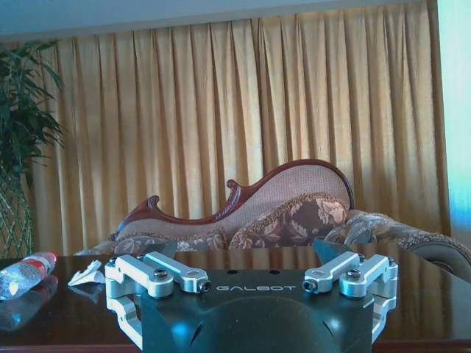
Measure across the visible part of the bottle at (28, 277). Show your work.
Real size ≈ 6.2 cm
Edges: (20, 261), (33, 287)
Apparent size = √((33 - 20)² + (287 - 261)²) = 29 px
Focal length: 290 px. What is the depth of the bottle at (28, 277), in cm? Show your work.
Distance from the camera = focal length · real size / apparent size = 290 · 6.2 / 29 = 62.0 cm
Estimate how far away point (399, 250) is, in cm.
72.4
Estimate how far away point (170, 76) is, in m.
2.57
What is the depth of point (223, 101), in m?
2.54
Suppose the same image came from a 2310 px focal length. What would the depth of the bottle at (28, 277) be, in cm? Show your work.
Distance from the camera = focal length · real size / apparent size = 2310 · 6.2 / 29 = 493.9 cm
